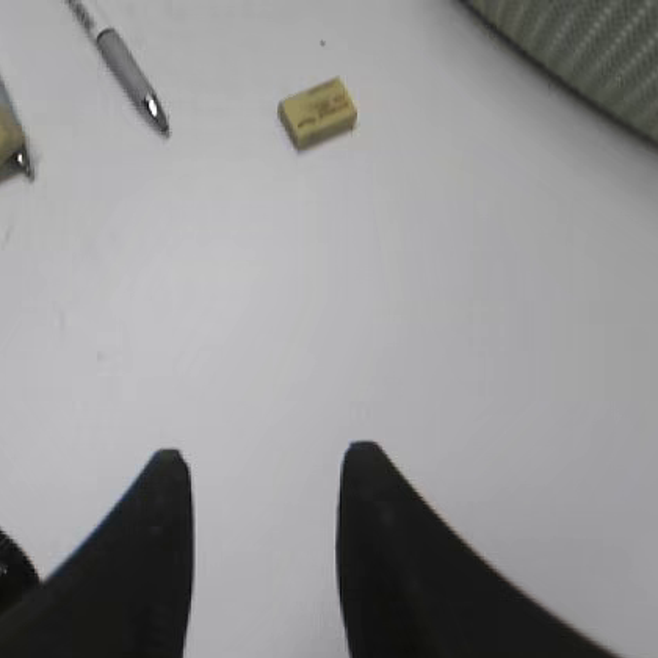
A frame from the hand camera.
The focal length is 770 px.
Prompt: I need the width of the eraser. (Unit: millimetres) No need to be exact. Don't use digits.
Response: Twenty-four millimetres

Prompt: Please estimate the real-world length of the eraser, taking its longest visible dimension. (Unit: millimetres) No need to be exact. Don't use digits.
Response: Thirty-four millimetres

